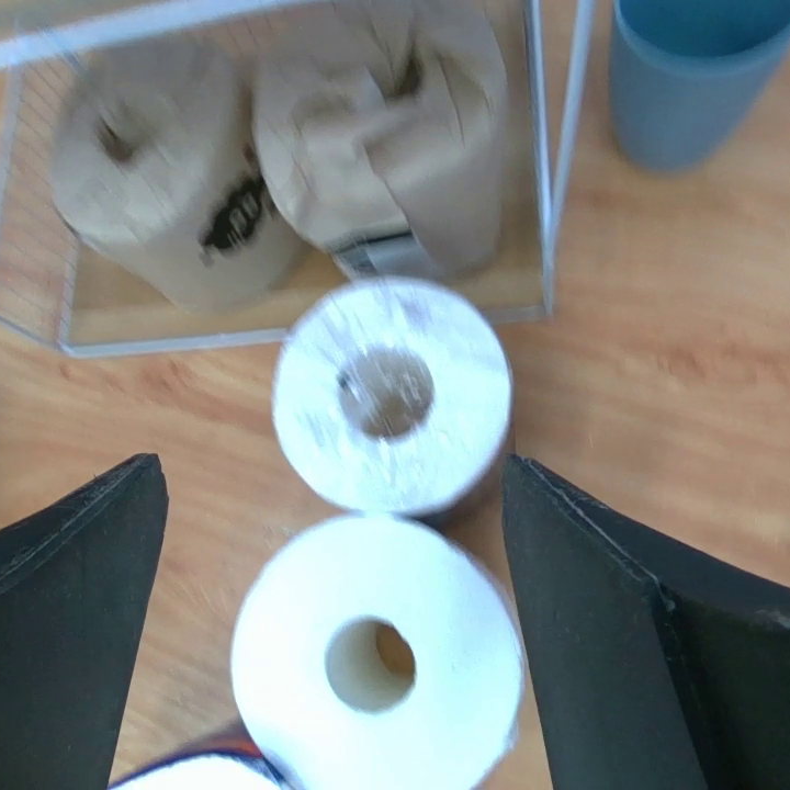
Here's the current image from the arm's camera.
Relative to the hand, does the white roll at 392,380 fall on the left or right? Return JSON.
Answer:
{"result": "right"}
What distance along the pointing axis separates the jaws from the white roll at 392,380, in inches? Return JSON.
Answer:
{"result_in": 4.2}
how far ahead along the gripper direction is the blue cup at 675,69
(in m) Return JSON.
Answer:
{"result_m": 0.210}
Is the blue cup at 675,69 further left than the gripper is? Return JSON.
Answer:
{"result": false}
